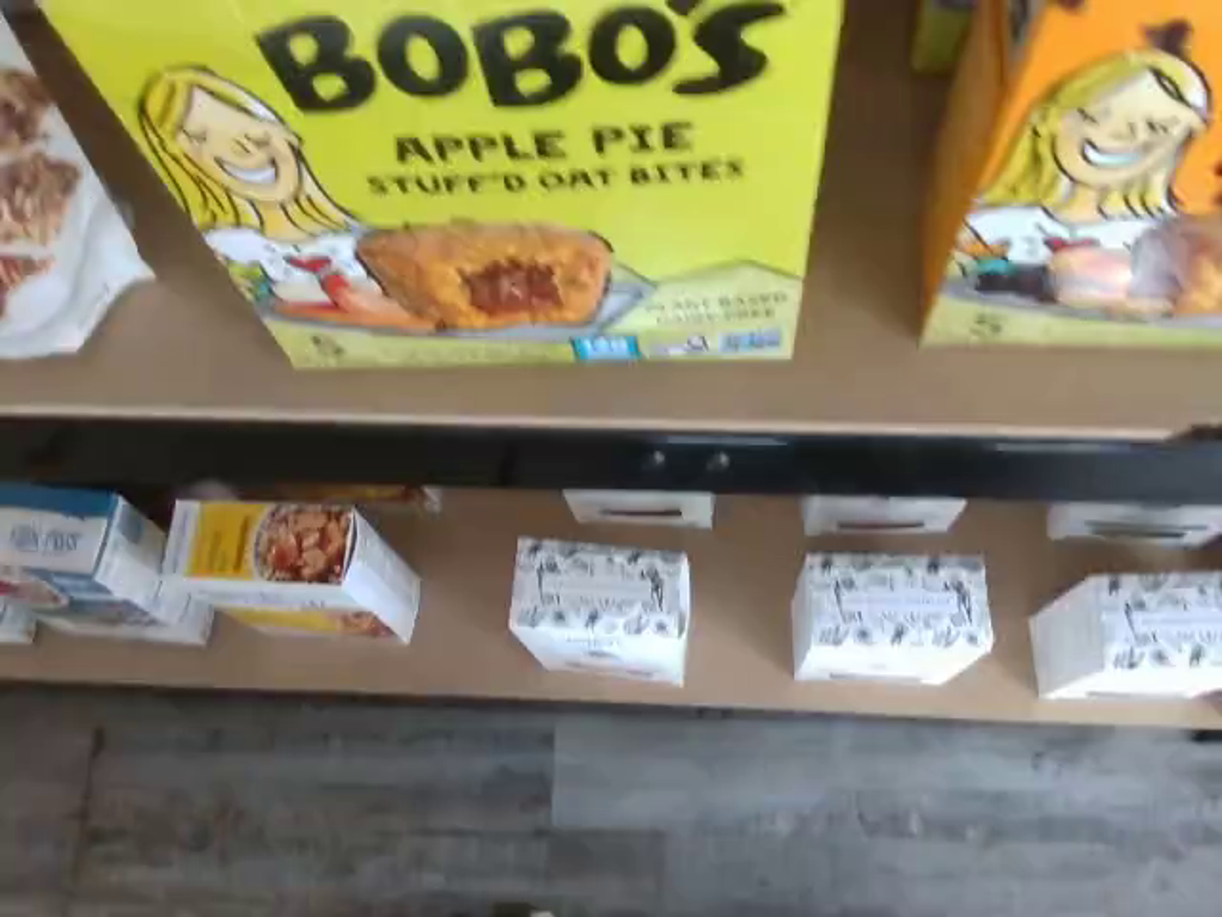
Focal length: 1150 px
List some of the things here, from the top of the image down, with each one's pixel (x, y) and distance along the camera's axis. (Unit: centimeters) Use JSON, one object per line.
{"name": "yellow green snack box", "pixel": [384, 182], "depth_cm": 26.8}
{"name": "orange snack box", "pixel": [1077, 182], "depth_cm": 26.8}
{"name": "white snack bag", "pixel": [67, 253], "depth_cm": 34.3}
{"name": "white yellow food box", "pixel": [695, 511], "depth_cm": 98.0}
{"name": "white yellow food box", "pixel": [820, 512], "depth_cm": 95.0}
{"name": "white yellow food box", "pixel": [1154, 524], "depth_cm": 93.1}
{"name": "blue white box", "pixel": [81, 562], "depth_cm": 81.9}
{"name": "white yellow food box", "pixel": [308, 570], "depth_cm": 81.6}
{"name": "white patterned box", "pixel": [621, 612], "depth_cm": 80.7}
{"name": "white patterned box", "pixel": [919, 619], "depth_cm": 79.0}
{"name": "white yellow food box", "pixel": [18, 625], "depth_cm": 98.4}
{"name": "white patterned box", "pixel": [1159, 635], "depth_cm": 77.4}

